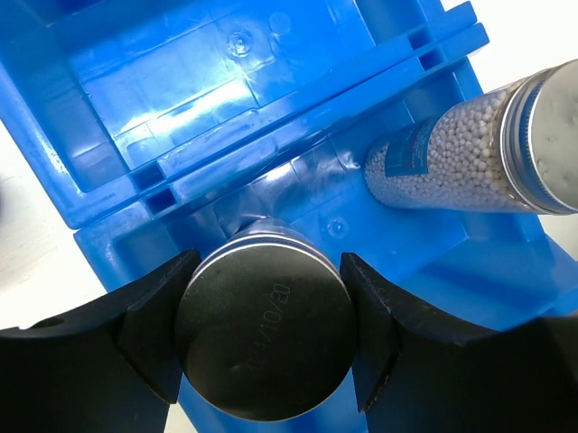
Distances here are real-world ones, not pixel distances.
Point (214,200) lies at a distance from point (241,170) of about 105 mm.
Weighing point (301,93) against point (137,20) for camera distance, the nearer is point (301,93).
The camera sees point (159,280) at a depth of 108 mm.
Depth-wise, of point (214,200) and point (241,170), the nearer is point (241,170).
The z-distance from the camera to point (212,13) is 248 mm.
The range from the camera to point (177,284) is 118 mm.
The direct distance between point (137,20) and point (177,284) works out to 208 mm.
